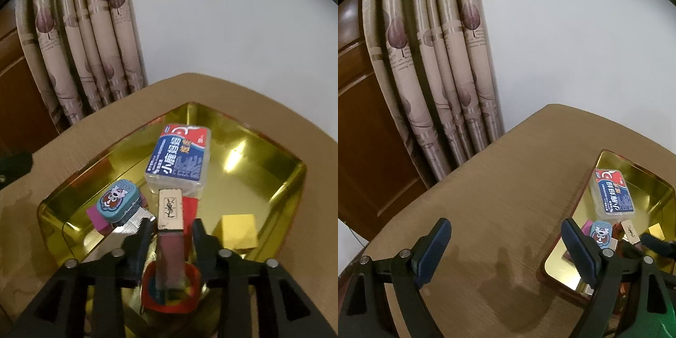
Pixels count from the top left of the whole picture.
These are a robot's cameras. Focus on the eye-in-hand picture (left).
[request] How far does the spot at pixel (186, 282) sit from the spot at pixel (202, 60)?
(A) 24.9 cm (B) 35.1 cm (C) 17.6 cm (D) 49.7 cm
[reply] D
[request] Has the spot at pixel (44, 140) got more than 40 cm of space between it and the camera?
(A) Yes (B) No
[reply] A
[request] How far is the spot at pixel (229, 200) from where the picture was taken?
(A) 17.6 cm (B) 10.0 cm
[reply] A
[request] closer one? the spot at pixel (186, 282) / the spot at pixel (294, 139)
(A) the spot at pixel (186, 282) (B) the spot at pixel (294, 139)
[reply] A
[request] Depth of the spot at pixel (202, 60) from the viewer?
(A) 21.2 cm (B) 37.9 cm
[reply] B
